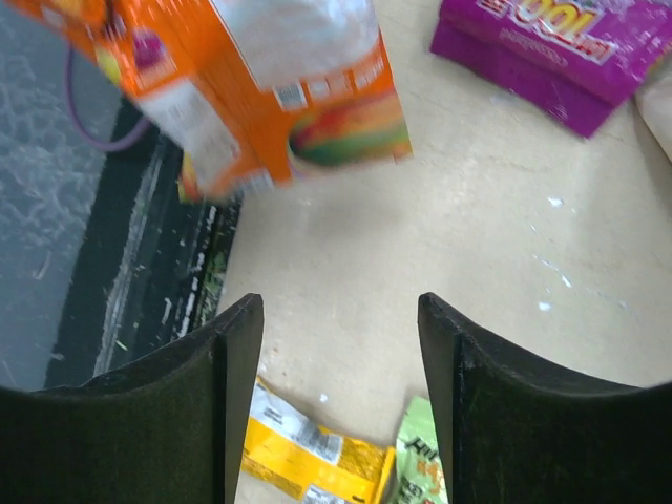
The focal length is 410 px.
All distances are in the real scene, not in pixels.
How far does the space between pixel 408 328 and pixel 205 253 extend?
168 mm

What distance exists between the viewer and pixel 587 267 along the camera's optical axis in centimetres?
27.2

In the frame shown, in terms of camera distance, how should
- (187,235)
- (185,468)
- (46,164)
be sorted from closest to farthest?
1. (185,468)
2. (187,235)
3. (46,164)

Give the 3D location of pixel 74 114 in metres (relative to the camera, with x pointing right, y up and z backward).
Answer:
(-0.238, 0.126, -0.360)

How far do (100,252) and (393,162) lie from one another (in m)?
0.250

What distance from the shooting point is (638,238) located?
26.8 centimetres

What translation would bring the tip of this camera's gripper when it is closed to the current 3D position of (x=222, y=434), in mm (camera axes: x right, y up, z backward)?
(-28, -27, 51)

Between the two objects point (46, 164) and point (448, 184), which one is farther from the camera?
point (46, 164)

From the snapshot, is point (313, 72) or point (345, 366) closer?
point (313, 72)

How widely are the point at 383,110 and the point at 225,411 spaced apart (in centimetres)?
14.1

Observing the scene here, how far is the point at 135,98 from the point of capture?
0.142 m

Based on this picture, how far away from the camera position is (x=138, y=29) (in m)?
0.130

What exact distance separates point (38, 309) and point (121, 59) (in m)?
0.299

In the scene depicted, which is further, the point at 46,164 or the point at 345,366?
the point at 46,164

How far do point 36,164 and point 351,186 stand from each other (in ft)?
0.939

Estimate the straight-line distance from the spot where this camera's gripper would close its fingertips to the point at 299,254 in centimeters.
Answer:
16.7

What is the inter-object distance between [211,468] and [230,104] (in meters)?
0.129

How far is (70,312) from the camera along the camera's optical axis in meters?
0.338

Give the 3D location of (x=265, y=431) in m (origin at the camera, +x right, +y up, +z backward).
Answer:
(-0.052, -0.116, -0.274)

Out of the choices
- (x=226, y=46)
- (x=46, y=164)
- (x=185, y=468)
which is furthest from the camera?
(x=46, y=164)

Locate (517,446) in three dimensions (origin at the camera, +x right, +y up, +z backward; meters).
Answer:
(0.028, -0.031, -0.066)

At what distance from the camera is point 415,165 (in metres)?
0.303

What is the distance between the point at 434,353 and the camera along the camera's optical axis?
0.408ft

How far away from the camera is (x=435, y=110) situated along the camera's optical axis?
0.999 ft

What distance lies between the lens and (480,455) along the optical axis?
84 millimetres

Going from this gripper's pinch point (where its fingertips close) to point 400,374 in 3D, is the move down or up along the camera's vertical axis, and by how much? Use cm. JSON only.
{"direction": "down", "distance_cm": 6.6}

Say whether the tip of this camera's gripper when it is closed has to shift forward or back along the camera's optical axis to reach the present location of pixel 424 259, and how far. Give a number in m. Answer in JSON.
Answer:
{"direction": "forward", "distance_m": 0.144}
